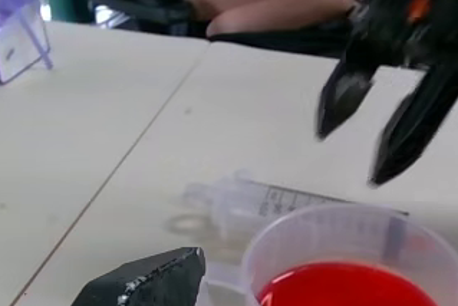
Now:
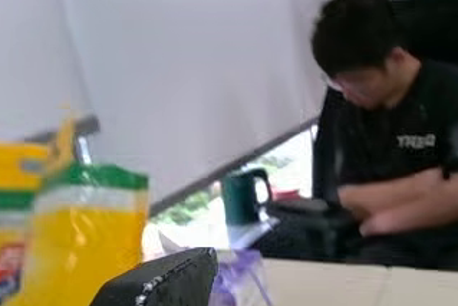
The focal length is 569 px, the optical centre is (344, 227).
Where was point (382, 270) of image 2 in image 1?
[202, 44]
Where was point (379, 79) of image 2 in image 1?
out of view
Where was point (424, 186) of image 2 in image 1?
out of view
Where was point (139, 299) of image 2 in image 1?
on the gripper
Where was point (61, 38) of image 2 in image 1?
out of view
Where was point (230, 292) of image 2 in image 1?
out of view
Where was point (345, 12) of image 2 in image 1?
out of view
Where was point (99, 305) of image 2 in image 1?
on the gripper
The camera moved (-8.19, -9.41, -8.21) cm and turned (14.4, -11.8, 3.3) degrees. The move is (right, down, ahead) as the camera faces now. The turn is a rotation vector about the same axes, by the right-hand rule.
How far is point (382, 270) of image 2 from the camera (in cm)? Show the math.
Match in image 1: (202, 44)
Lens distortion: small
Corrected for the turn = (202, 44) rotated by (-14.4, 11.8, -3.3) degrees = (321, 201)
Disparity in y = 201 − 270 = -69 px
Pixels from centre = 201 − 227 = -26 px
Depth = (focal length × move down − pixels from centre × move ahead) / disparity = (569 × (-9.41) − (-26) × (-8.21)) / (-69) = (-5354.29 − 213.46) / (-69) = -5567.75 / (-69) = 80.7 cm
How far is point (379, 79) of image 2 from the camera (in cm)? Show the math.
Match in image 1: out of view, so can't triangulate
Estimated depth ≈ 120.3 cm
